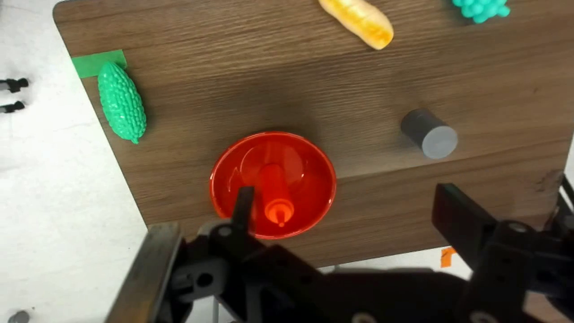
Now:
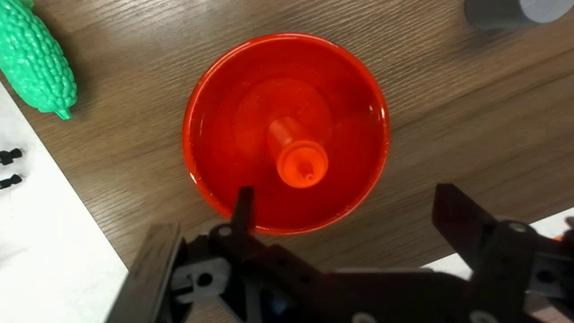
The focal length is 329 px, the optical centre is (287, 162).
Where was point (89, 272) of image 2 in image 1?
[74, 198]
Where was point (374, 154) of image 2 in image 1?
[323, 203]
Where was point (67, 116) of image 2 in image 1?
[137, 142]
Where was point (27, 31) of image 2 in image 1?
[126, 93]
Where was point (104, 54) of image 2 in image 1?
[166, 104]
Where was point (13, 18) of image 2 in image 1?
[119, 84]
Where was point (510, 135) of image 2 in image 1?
[412, 200]
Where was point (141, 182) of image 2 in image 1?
[171, 183]
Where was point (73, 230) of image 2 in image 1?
[65, 159]
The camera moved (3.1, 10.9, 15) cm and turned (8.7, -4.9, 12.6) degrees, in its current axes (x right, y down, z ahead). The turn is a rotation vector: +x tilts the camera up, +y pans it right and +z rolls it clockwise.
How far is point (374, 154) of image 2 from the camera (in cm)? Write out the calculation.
Same point in image 1: (323, 203)
Lens distortion: small
Corrected for the turn = (323, 203) rotated by (-8.7, 4.9, -12.6) degrees = (367, 243)
Disparity in y = 243 - 154 = 89 px
Pixels from centre = 243 - 162 = 81 px
Depth = (focal length · move down - pixels from centre · move ahead) / disparity = (329 · 10.9 - 81 · 15) / 89 = (3586.1 - 1215) / 89 = 2371.1 / 89 = 26.6 cm
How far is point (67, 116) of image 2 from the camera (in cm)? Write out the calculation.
Same point in image 1: (137, 142)
Lens distortion: small
Corrected for the turn = (137, 142) rotated by (-8.7, 4.9, -12.6) degrees = (173, 221)
Disparity in x = 173 - 67 = 106 px
Pixels from centre = 173 - 287 = -114 px
Depth = (focal length · move right - pixels from centre · move ahead) / disparity = (329 · 3.1 - (-114) · 15) / 106 = (1019.9 - (-1710)) / 106 = 2729.9 / 106 = 25.8 cm
